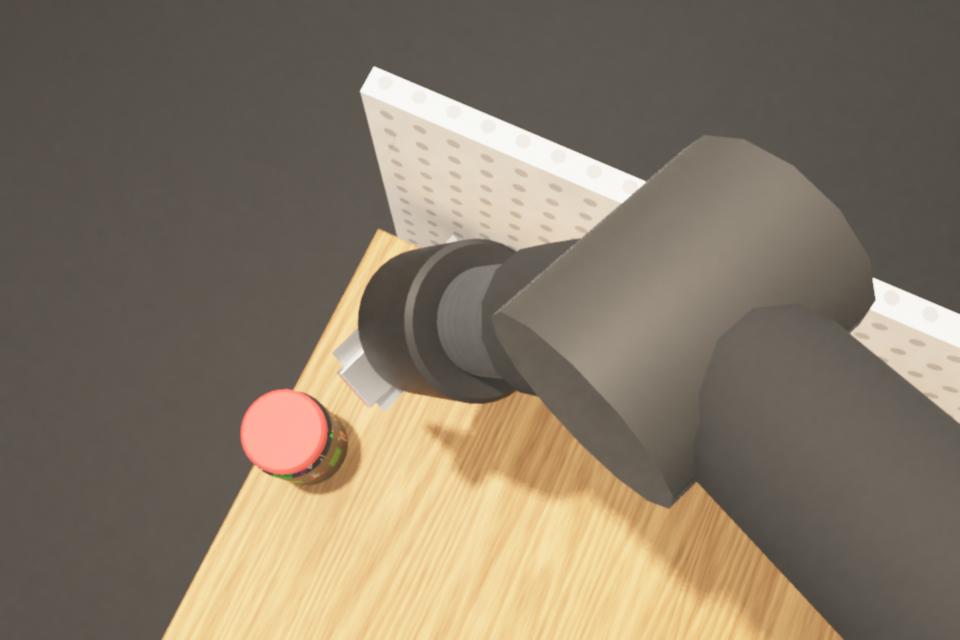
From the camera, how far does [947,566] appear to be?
0.586 feet

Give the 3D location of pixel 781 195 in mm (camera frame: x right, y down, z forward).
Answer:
(81, -33, 225)

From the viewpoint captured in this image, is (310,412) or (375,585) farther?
(375,585)

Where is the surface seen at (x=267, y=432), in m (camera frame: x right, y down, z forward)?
(-0.142, 0.075, 0.563)

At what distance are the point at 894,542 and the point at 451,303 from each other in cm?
19.2

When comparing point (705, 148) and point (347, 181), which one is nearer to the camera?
point (705, 148)

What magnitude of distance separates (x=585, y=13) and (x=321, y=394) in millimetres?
1081

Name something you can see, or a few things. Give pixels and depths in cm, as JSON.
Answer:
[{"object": "jar", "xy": [294, 437], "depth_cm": 56.2}]

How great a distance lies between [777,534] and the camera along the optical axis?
0.671 feet

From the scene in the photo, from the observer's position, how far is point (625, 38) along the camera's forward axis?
1496 millimetres

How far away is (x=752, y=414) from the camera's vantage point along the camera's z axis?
208 millimetres

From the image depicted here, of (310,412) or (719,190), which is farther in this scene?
(310,412)

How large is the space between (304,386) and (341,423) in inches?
1.81

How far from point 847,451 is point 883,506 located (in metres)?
0.01

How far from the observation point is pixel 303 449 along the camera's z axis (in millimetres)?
560

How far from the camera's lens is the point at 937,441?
0.638 feet

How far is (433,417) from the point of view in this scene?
66.6cm

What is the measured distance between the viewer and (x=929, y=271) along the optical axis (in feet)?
4.56
